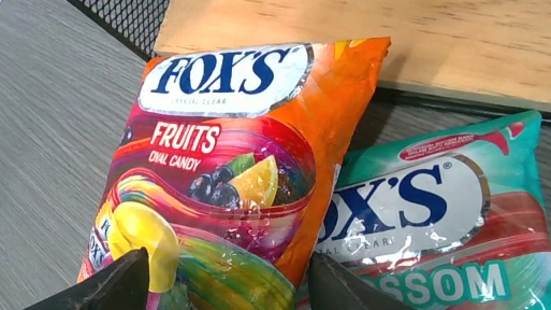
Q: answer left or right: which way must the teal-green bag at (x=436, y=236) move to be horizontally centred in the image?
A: Left
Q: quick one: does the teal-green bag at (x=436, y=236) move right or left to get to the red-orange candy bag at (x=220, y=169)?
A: Left
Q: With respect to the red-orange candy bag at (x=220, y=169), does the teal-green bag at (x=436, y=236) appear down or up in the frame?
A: Down
